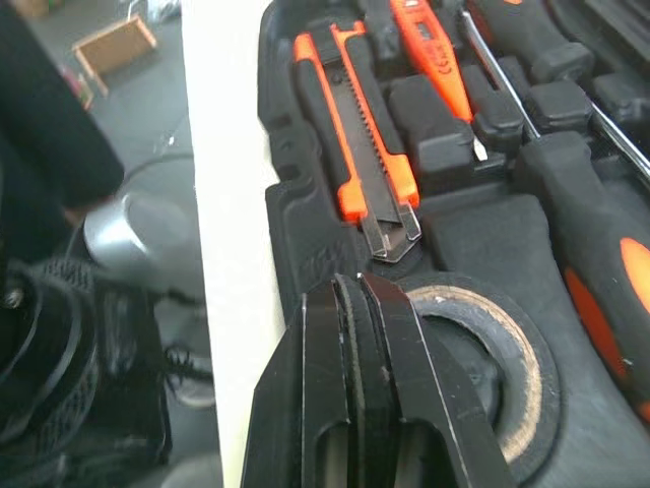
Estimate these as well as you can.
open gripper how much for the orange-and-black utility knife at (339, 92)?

approximately 3 cm

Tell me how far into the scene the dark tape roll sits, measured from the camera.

approximately 11 cm

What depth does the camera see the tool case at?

approximately 10 cm

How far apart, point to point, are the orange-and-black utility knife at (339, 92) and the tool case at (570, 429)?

approximately 15 cm

